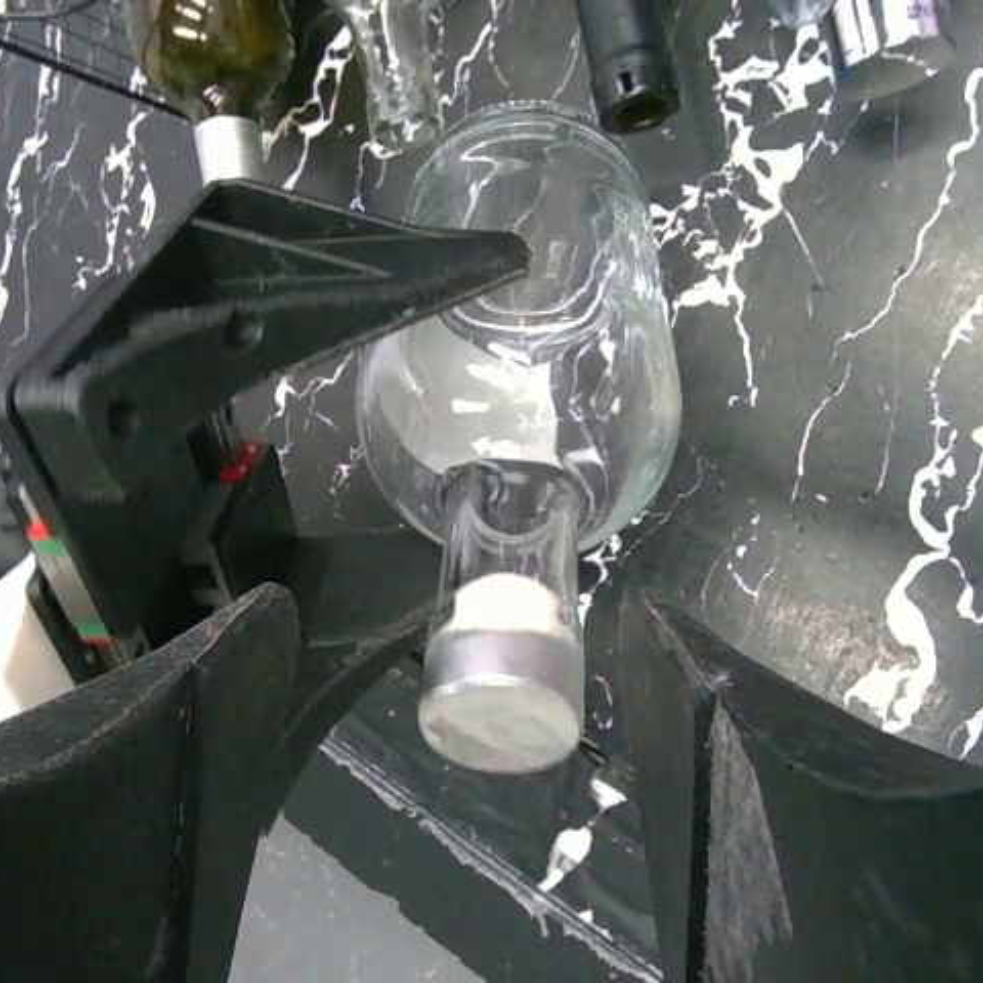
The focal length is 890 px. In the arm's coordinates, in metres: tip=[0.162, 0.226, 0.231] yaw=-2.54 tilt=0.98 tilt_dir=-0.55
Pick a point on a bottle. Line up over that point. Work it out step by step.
Bottle: at (519, 394)
Where the gripper would land: (772, 537)
Error right in the picture ≈ -0.024 m
Error up in the picture ≈ 0.043 m
Picture right, in the arm's axes = (cos(yaw), sin(yaw)) = (cos(-2.54), sin(-2.54)) = (-0.824, -0.566)
Picture up, in the arm's axes = (-sin(yaw), cos(yaw)) = (0.566, -0.824)
Move = error right × picture right + error up × picture up = -0.024 × (-0.824, -0.566) + 0.043 × (0.566, -0.824) = (0.044, -0.022) m
New position = tip + move = (0.162, 0.226) + (0.044, -0.022) = (0.206, 0.204) m
Distance to move = √(0.044² + (-0.022)²) = 0.049 m
Already lined up (within 0.02 m)? 0.049 ≥ 0.02, so no
